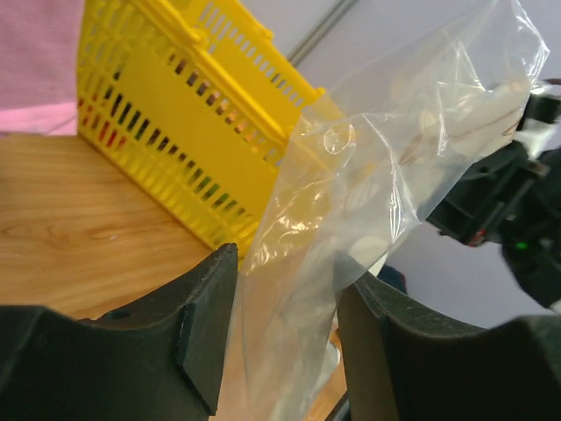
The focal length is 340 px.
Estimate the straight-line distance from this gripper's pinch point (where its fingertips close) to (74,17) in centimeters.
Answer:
15.9

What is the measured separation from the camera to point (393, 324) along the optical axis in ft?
0.230

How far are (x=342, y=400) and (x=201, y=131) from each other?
47.2cm

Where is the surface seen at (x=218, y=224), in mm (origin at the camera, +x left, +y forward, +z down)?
(99, 504, 17)

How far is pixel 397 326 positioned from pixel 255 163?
38.0 centimetres

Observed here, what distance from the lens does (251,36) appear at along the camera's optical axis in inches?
24.90

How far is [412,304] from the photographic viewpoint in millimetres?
87

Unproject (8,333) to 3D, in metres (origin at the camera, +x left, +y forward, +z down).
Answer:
(0.027, 0.033, 0.012)

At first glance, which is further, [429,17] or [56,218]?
[429,17]

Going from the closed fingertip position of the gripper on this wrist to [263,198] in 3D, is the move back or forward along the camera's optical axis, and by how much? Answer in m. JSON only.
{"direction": "forward", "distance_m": 0.309}

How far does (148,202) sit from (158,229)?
0.049m

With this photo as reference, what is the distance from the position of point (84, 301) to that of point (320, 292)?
0.336 metres

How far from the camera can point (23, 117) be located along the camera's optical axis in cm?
18.9

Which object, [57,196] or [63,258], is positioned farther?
[57,196]

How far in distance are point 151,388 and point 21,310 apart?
3.6cm

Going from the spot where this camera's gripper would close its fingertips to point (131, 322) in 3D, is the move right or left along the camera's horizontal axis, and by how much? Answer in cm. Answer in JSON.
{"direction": "left", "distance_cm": 3.0}

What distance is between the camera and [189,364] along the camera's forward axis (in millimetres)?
80

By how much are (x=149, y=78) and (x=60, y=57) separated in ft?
0.806

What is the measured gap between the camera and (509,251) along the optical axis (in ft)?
1.235

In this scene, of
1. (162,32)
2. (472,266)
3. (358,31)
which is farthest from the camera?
(358,31)

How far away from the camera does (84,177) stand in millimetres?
459

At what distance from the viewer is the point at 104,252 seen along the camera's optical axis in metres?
0.415

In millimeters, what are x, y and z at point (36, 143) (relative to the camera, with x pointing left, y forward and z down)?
(322, 436, -91)

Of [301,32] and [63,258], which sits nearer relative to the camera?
[63,258]

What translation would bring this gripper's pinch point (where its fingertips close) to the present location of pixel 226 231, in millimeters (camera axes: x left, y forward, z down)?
(87, 358, 7)

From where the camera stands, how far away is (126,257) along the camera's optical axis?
43.2 cm

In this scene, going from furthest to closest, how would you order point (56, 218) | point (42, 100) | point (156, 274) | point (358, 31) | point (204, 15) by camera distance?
point (358, 31) → point (204, 15) → point (156, 274) → point (56, 218) → point (42, 100)
